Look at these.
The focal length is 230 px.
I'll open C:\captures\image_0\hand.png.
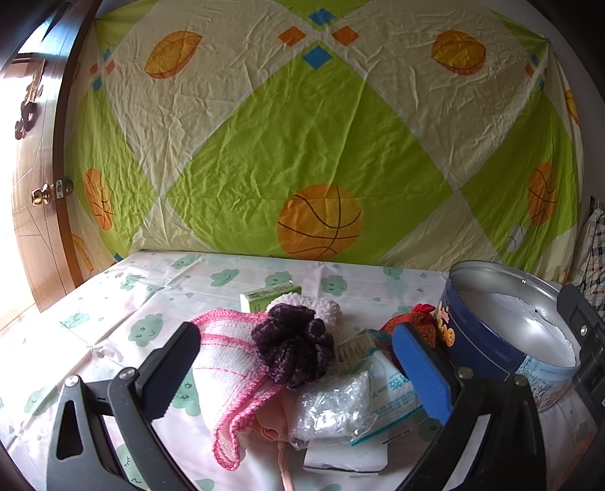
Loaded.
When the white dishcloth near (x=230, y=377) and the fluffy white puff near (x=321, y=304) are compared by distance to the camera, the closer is the white dishcloth.
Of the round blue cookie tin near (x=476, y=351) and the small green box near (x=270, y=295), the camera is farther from the small green box.
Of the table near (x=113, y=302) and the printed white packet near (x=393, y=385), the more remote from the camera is the table.
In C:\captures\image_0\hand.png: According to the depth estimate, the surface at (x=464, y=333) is 18 centimetres from the camera.
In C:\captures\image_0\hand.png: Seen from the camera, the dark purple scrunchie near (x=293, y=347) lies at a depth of 14 centimetres.
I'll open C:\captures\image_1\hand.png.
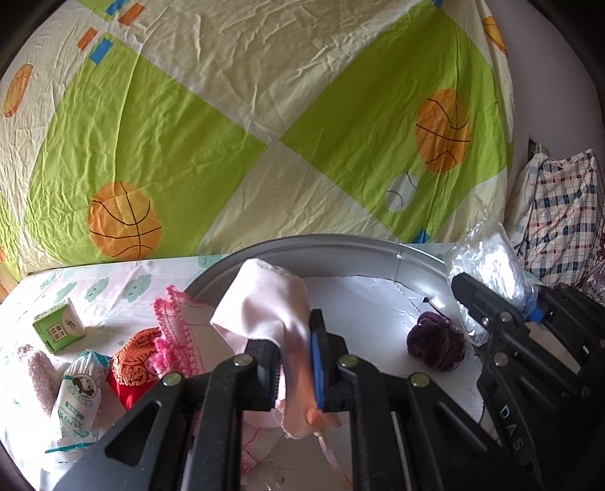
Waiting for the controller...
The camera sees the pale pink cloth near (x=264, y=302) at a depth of 11 centimetres.
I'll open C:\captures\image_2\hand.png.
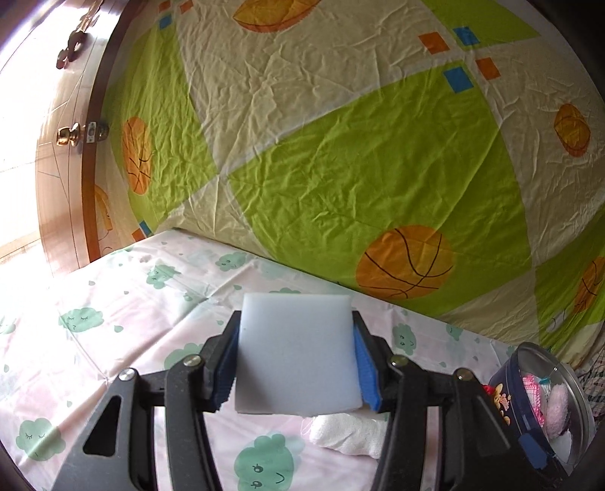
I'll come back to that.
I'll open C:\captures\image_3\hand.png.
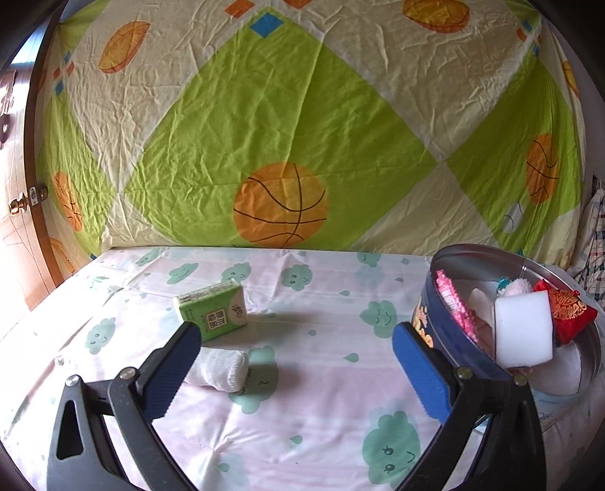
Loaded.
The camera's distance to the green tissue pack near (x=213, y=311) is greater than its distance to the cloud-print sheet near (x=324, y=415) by 6 centimetres.
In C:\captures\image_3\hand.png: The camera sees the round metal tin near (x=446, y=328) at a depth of 14 centimetres.
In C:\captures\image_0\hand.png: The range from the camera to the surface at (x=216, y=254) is 46 centimetres.
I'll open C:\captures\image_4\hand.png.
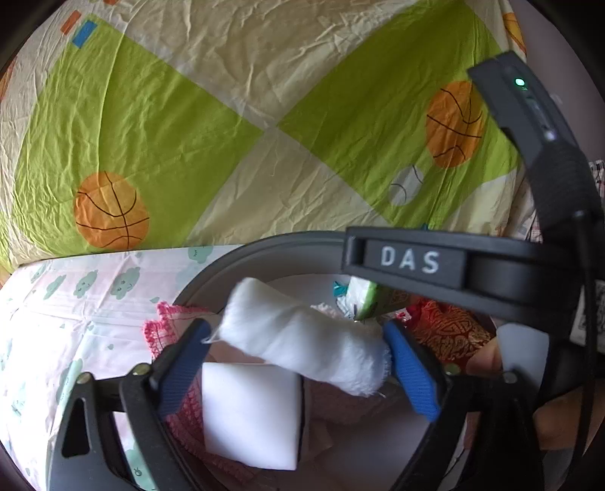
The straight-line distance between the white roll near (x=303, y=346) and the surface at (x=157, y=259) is 31 centimetres.
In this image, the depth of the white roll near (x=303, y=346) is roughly 9 centimetres.
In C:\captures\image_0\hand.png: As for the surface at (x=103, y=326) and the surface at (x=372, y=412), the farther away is the surface at (x=103, y=326).
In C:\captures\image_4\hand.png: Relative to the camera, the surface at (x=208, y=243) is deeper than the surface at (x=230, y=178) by 6 centimetres.
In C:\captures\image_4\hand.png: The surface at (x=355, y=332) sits 10 centimetres from the camera.
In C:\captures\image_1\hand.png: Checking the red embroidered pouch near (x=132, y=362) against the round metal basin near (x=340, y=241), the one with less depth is the red embroidered pouch.
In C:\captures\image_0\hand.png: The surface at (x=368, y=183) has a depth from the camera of 35 centimetres.
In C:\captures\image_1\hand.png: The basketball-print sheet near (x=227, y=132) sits 26 centimetres from the camera.
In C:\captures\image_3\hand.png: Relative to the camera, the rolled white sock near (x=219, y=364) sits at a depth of 16 centimetres.
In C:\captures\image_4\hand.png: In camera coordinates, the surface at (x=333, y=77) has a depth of 21 centimetres.
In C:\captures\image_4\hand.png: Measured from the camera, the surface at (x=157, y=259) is 31 centimetres away.
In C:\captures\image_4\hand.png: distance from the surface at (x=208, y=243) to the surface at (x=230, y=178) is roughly 12 centimetres
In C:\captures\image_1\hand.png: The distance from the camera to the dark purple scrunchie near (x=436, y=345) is 16 centimetres.
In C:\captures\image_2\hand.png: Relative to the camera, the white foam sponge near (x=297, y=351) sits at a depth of 9 centimetres.
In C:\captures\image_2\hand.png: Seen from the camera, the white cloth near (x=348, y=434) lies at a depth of 14 centimetres.
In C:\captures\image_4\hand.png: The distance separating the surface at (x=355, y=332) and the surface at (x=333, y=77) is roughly 27 centimetres.
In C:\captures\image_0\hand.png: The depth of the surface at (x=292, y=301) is 22 centimetres.
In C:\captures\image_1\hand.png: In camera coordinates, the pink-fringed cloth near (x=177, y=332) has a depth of 12 centimetres.
